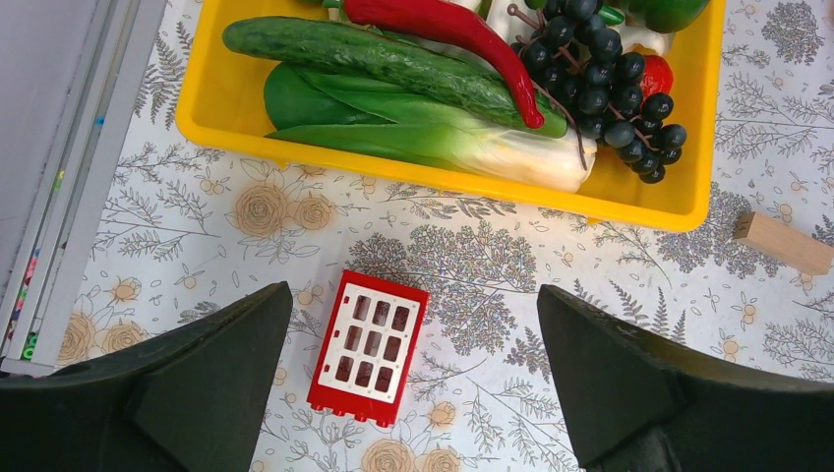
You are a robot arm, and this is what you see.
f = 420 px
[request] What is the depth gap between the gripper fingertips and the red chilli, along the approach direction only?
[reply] 0.190 metres in the pointing direction.
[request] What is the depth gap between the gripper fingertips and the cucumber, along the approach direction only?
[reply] 0.168 metres in the pointing direction.
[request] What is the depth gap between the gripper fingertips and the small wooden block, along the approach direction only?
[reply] 0.141 metres in the pointing direction.
